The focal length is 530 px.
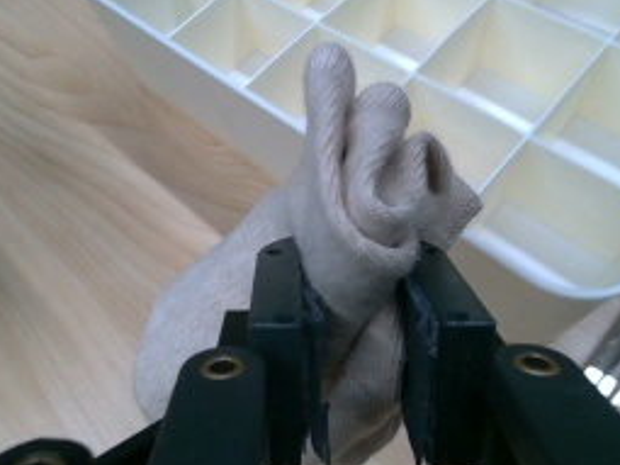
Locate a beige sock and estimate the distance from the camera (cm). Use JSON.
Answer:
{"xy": [358, 232], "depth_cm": 8.1}

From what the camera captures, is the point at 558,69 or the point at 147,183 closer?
the point at 558,69

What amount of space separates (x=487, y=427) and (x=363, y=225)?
0.109ft

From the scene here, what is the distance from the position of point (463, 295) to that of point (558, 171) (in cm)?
16.1

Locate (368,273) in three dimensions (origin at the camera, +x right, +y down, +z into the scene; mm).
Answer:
(9, 6, 82)

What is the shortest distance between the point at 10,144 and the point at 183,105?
0.114 meters

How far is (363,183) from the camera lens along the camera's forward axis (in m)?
0.081

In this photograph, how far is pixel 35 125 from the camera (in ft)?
1.043

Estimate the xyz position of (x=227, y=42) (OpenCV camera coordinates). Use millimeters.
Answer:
(-47, -107, 299)

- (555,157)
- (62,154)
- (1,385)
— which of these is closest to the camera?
(555,157)

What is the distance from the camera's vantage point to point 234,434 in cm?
5.4

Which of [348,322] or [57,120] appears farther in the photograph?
[57,120]

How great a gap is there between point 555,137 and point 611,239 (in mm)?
65

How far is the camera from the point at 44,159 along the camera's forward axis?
0.999 feet

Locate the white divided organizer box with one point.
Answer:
[562, 86]

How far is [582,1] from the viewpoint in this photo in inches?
11.52

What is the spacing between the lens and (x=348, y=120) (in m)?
0.089

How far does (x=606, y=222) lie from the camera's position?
21.6cm

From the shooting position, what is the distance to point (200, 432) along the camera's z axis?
0.179 feet
